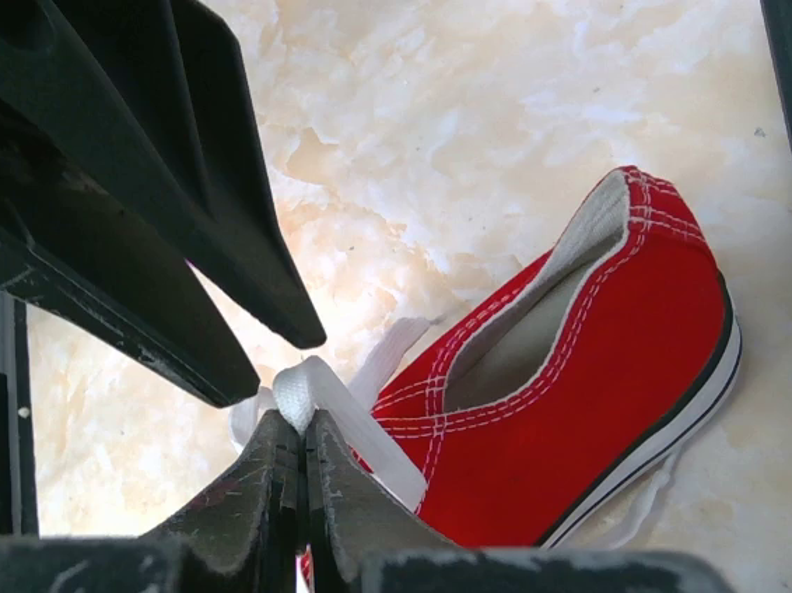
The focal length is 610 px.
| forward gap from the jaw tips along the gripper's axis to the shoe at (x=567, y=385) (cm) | 1.6 |
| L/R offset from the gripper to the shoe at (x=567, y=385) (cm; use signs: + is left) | -7.2 |
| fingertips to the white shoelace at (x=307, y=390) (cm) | 1.7 |
